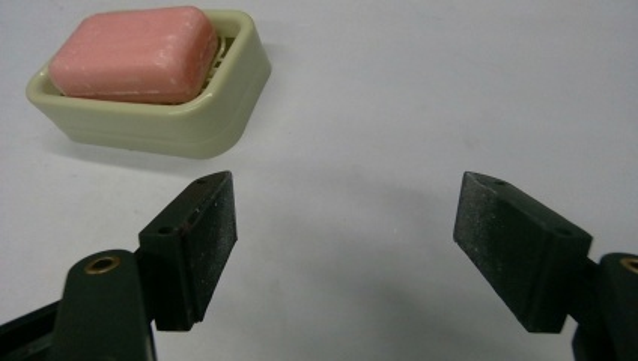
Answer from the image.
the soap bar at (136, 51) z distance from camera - 0.161 m
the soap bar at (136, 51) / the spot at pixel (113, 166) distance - 0.066 m
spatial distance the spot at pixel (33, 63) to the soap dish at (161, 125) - 0.188 m
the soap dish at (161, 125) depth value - 0.160 m
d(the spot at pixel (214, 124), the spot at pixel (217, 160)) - 0.022 m
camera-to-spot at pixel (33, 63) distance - 0.257 m
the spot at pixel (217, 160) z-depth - 0.175 m
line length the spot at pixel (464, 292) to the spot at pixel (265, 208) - 0.091 m
